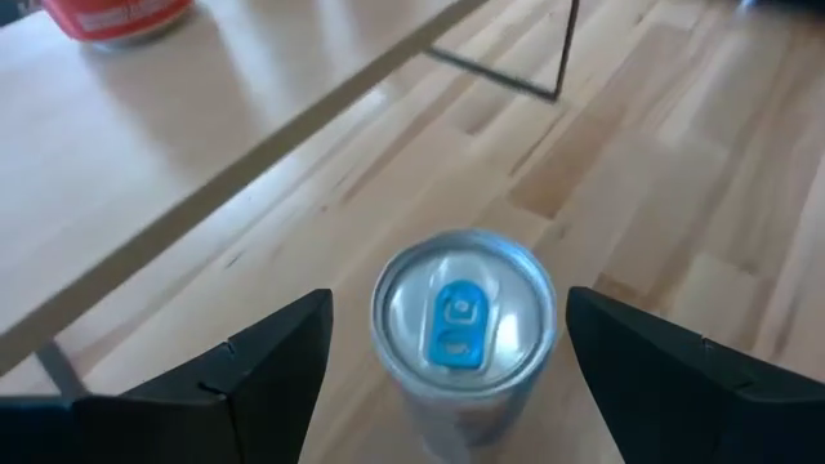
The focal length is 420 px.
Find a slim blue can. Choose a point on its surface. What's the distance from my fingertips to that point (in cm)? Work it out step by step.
Where the fingertips would meet: pixel (454, 309), depth ~ 11.0 cm
Slim blue can: pixel (465, 328), depth ~ 10.9 cm
Forward = object depth - fingertip depth = 10.9 - 11.0 = -0.1 cm
Right of the fingertips ~ 0.3 cm
Down from the fingertips ~ 0.5 cm
Straight-line distance = sqrt(forward**2 + right**2 + down**2) = sqrt((-0.1)**2 + 0.3**2 + 0.5**2) = 0.6 cm
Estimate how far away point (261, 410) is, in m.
0.068
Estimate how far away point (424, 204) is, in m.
0.313
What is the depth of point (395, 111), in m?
0.379
